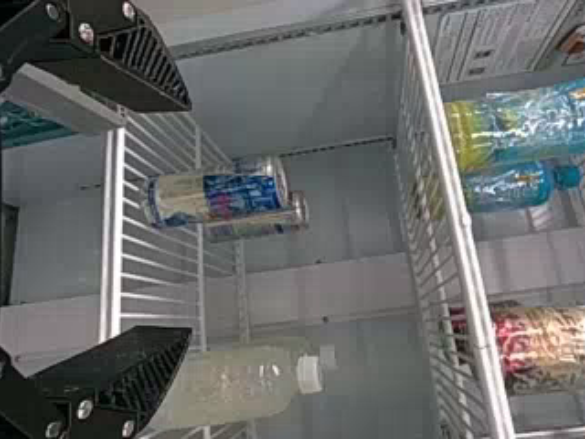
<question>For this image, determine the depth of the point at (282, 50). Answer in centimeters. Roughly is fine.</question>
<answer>Roughly 43 cm from the viewpoint.</answer>
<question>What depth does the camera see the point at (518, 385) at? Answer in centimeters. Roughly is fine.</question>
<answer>Close to 28 cm.</answer>
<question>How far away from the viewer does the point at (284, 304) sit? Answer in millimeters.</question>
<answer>That's 641 mm.</answer>
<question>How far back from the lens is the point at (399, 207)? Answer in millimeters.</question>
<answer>656 mm.</answer>
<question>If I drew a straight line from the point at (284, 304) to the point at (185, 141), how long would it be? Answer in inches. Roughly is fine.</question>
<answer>Best guess: 11 in.</answer>
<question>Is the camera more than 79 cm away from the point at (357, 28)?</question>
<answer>no</answer>
